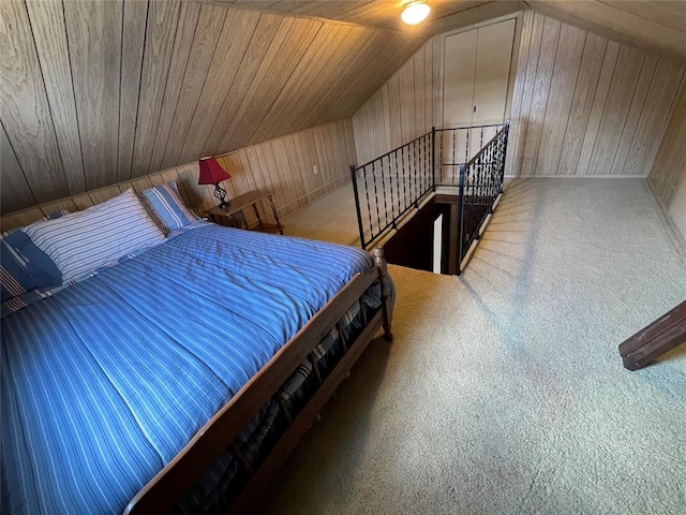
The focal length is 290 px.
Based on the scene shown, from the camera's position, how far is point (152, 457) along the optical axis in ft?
2.50

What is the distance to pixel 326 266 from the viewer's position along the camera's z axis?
143 centimetres

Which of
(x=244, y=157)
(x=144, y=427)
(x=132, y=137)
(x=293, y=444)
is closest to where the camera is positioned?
(x=144, y=427)

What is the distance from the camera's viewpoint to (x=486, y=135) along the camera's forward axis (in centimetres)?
396

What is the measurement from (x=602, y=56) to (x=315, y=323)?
423 cm

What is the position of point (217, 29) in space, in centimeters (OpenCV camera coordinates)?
(-73, -133, 170)

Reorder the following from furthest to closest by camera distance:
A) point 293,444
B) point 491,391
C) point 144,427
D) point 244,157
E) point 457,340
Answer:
point 244,157 > point 457,340 > point 491,391 > point 293,444 > point 144,427

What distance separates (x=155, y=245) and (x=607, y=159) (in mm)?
4830

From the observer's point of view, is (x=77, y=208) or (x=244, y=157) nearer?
(x=77, y=208)

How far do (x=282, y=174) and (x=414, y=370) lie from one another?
3.00 metres

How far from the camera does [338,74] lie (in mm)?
3156

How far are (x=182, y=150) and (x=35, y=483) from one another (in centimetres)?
255

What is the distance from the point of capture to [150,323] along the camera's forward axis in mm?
1254

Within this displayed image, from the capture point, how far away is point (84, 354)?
1.15m

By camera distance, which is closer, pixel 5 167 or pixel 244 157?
pixel 5 167

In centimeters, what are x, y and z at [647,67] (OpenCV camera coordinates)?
(312, -195, 299)

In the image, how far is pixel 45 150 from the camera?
176 cm

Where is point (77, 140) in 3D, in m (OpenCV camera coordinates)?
(-1.67, -0.74, 1.84)

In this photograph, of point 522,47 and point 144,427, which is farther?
point 522,47

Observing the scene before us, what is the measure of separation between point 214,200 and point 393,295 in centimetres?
236

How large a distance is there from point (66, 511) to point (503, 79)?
15.8 feet

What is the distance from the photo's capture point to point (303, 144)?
13.1 feet

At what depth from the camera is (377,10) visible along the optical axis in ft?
7.28
